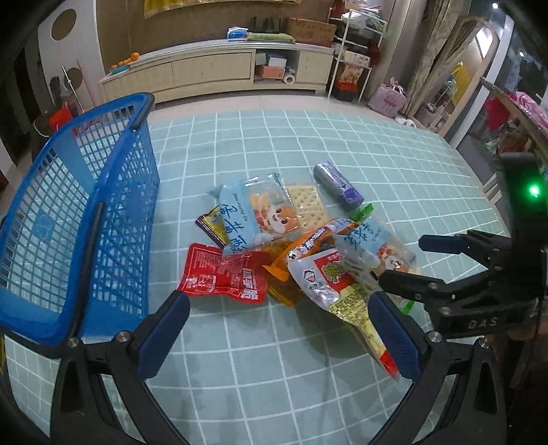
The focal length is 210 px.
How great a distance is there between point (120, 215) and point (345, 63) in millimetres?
1685

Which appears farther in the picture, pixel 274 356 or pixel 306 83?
pixel 306 83

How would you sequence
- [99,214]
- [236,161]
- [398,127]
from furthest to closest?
[398,127], [236,161], [99,214]

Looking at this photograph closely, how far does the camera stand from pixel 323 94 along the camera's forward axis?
1410 mm

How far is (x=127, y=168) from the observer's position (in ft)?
0.460

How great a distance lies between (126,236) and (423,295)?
22.6 centimetres

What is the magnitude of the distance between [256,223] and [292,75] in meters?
1.520

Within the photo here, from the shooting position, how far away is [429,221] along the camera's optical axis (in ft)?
0.930

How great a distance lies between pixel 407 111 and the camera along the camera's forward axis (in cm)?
144.4

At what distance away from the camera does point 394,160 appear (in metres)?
0.356

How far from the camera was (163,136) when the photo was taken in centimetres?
31.9

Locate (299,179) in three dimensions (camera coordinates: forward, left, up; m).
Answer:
(0.294, -0.032, 0.071)

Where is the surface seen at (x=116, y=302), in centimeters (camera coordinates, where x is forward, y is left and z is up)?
(11.2, 11.5, -5.2)

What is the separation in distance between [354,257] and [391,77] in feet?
6.153

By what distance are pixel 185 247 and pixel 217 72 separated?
1.397 meters

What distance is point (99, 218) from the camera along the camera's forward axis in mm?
91

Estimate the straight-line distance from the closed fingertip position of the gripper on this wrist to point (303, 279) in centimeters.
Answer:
4.4

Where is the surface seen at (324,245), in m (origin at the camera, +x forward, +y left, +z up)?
(0.201, -0.046, -0.016)

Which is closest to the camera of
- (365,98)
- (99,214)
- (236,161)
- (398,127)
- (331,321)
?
(99,214)

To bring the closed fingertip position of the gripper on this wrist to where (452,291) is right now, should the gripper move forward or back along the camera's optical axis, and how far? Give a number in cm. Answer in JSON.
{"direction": "back", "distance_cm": 4.2}

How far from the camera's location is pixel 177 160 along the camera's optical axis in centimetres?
29.1

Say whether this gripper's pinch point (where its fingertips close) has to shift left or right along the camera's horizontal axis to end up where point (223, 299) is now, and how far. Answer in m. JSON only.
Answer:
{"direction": "left", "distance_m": 0.054}

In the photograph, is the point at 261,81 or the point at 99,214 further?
the point at 261,81

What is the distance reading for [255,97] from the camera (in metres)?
1.253

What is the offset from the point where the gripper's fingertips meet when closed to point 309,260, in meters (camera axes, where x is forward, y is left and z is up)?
(0.057, -0.029, 0.007)

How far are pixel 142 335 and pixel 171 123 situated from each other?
406 mm

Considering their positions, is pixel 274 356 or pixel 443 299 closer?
pixel 443 299
